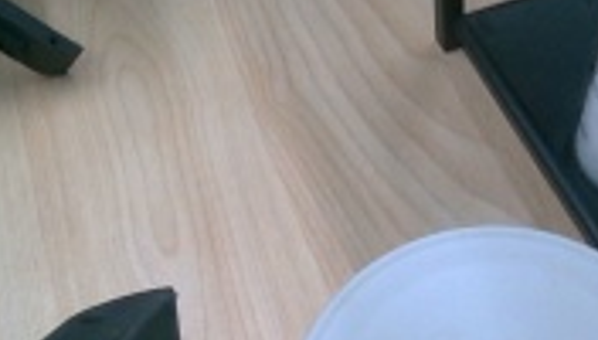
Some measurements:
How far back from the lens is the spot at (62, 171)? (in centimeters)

32.8

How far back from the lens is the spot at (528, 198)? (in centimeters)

28.0

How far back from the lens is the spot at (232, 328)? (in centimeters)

26.9

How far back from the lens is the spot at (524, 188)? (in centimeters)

28.4

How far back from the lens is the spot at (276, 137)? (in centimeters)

32.2

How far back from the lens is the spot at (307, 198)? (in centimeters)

29.9

